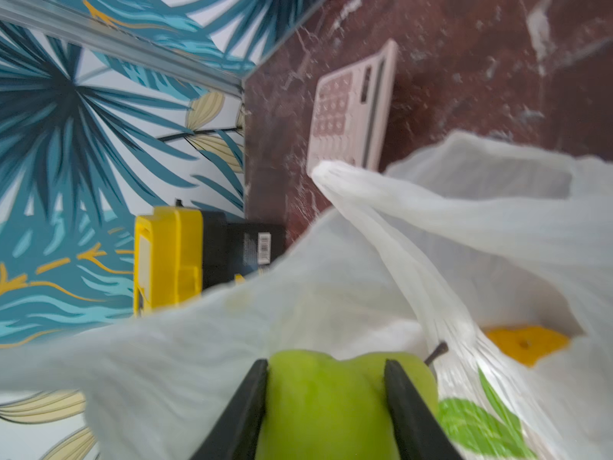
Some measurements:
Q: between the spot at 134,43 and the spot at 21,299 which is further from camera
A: spot at 134,43
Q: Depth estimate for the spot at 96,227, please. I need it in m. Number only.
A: 0.462
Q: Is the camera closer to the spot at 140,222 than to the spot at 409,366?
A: No.
